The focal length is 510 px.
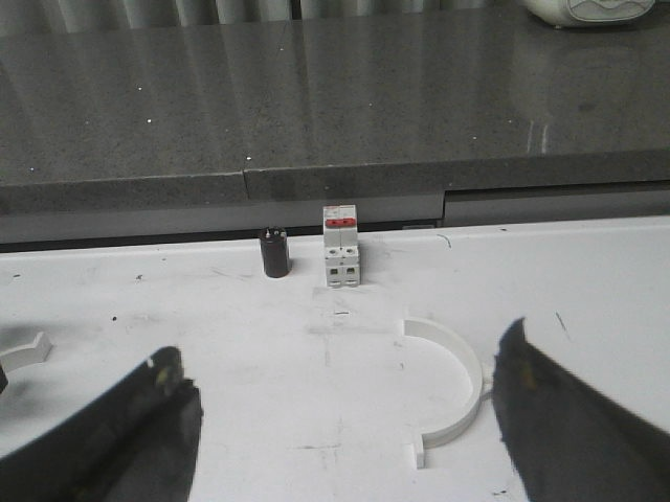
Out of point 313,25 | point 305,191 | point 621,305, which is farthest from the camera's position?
point 313,25

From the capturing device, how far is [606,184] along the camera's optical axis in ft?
1.95

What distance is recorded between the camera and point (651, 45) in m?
0.80

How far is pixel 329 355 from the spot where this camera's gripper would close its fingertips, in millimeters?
370

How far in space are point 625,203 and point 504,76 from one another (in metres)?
0.25

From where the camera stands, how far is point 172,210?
607mm

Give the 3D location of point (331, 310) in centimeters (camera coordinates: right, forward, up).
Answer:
(0.0, 52.5, -7.3)

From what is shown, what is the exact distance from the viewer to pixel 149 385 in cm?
9.3

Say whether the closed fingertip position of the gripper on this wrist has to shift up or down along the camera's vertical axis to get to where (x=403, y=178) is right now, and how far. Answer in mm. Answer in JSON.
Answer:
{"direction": "up", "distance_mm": 99}

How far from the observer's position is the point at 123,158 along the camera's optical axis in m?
0.61

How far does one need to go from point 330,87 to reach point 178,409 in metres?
0.70

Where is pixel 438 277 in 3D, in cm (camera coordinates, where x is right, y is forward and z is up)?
(11.4, 55.3, -4.2)

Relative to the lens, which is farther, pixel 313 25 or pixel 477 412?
pixel 313 25

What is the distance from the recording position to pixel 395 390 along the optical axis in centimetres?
44.4

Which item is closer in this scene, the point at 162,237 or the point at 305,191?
the point at 305,191

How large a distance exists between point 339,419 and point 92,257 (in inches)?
14.65

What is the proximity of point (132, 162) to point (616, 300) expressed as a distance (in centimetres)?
53.9

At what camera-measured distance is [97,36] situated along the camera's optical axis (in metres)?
1.04

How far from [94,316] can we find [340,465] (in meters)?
0.30

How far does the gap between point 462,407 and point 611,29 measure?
0.77 meters

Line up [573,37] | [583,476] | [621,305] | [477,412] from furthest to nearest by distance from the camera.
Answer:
[573,37], [621,305], [477,412], [583,476]

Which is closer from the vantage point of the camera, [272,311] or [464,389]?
[464,389]

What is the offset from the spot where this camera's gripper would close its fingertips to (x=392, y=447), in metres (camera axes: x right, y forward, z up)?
(0.044, 0.286, -0.130)

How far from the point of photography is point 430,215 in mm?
621

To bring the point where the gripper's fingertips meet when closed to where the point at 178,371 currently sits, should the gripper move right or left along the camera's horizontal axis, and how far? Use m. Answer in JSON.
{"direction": "left", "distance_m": 0.034}

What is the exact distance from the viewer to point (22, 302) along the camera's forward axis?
1.846 feet

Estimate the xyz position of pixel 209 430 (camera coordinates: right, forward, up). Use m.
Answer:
(-0.099, 0.423, -0.156)
